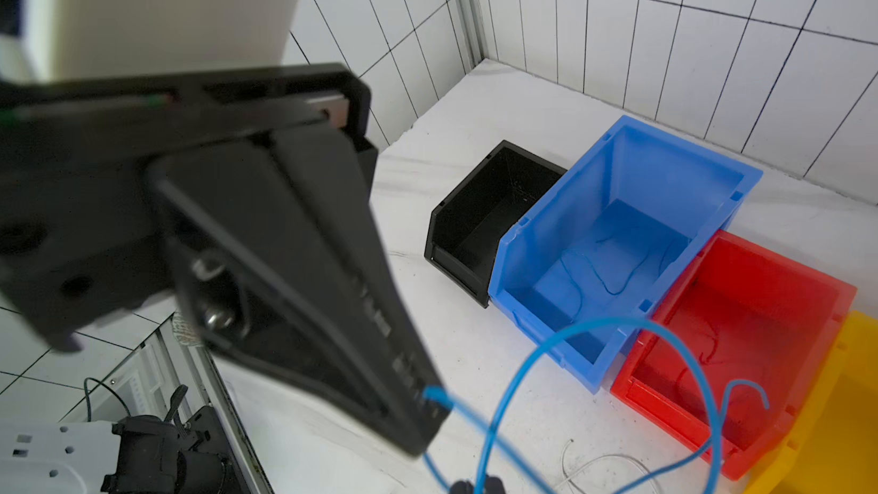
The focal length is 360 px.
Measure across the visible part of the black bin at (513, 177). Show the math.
Actual span ≈ 18.5 cm
Opposite edges: (449, 276), (523, 149)
Span in pixels = √((523 - 449)² + (276 - 149)²) = 147 px
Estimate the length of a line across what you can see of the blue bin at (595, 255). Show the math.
Actual span ≈ 15.4 cm
Opposite edges: (563, 175), (674, 282)
Span in pixels = √((674 - 563)² + (282 - 175)²) = 154 px
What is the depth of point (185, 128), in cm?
7.3
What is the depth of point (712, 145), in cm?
50.7
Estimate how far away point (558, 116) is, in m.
0.601
